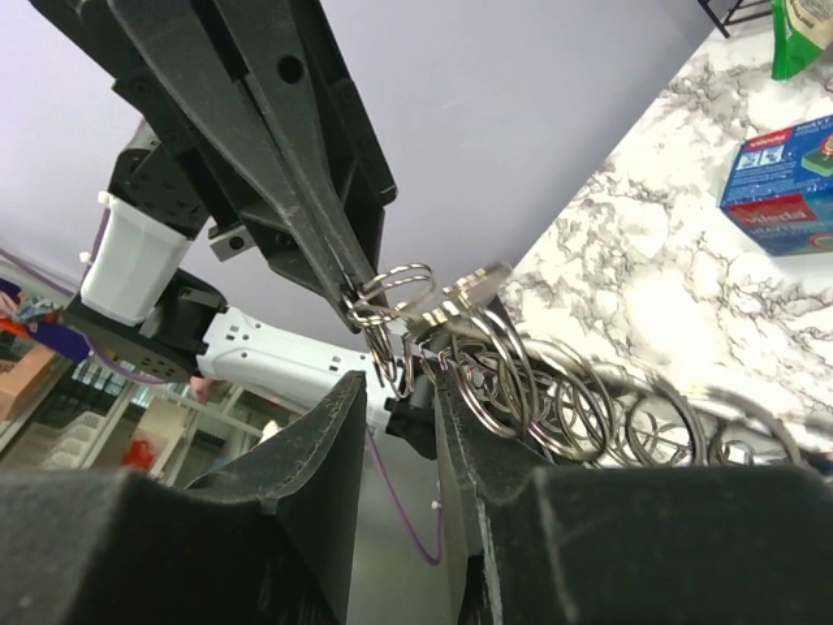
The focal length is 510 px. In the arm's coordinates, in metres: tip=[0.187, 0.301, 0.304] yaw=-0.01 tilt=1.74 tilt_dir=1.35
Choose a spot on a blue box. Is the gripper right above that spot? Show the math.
Blue box: pixel (778, 188)
Where the gripper would land: right of the image
Error right in the image ≈ 0.135 m, after correcting for the viewing angle (in raw pixels, the point is left of the landing spot)
Error up in the image ≈ 0.216 m
Image right, in the arm's axes = (cos(yaw), sin(yaw)) = (cos(-0.01), sin(-0.01)) = (1.000, -0.010)
Image up, in the arm's axes = (-sin(yaw), cos(yaw)) = (0.010, 1.000)
Move = error right × image right + error up × image up = 0.135 × (1.000, -0.010) + 0.216 × (0.010, 1.000) = (0.137, 0.215) m
Goal = tip + move = (0.187, 0.301) + (0.137, 0.215) = (0.324, 0.516) m
Distance to move = √(0.137² + 0.215²) = 0.255 m
Lined up (within 0.02 m)? 0.255 ≥ 0.02, so no
